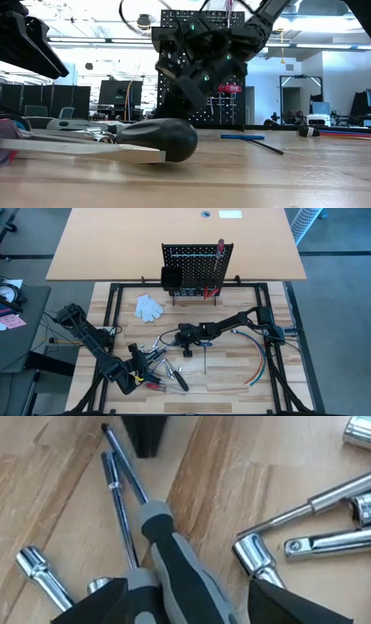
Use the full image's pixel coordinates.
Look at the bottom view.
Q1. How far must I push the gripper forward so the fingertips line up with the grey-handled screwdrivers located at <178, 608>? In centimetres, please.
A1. 5.6

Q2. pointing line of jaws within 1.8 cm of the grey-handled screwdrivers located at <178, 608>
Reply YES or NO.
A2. NO

